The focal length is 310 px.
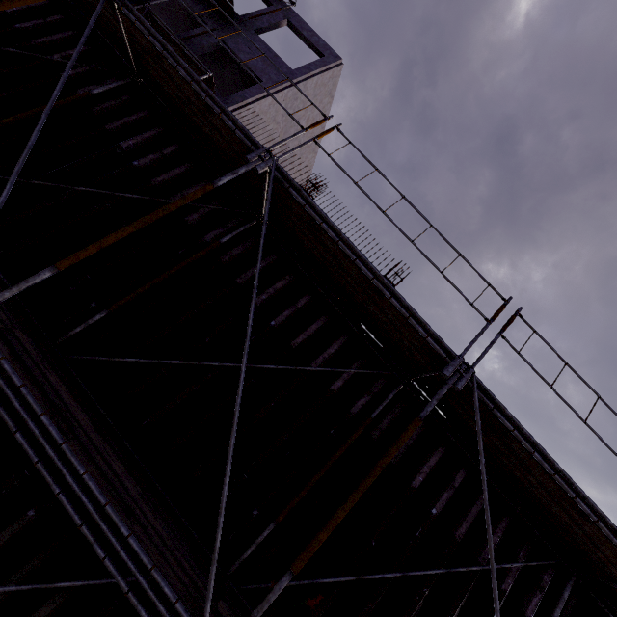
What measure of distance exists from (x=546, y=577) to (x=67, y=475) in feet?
22.9

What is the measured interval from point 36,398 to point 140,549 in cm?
181

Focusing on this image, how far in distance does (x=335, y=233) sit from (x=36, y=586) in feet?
19.0

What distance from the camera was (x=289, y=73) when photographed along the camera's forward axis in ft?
47.8

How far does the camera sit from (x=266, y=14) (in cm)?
1556

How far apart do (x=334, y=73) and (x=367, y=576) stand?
19650mm

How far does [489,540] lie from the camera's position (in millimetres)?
3381

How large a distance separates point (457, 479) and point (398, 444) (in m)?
2.55

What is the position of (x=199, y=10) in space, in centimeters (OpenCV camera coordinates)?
(-520, -1418, 1466)

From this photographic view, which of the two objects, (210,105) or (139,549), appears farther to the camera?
(210,105)

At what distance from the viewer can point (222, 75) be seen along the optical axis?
55.2ft

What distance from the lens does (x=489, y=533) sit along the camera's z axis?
11.1 ft

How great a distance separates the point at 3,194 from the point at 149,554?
4160 mm

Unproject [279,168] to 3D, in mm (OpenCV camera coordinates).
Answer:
(-425, -2027, 4457)

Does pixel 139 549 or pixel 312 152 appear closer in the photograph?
pixel 139 549

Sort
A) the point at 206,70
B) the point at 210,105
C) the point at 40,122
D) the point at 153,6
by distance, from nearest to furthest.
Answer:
1. the point at 40,122
2. the point at 210,105
3. the point at 206,70
4. the point at 153,6

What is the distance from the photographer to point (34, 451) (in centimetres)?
285

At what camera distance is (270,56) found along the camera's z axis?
14.7 m

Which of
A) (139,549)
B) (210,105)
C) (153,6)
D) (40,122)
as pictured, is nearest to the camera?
(139,549)

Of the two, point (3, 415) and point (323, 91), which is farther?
point (323, 91)

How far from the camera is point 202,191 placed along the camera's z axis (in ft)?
13.3

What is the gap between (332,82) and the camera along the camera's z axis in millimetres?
16328

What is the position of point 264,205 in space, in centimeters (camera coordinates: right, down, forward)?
(-79, -185, 556)
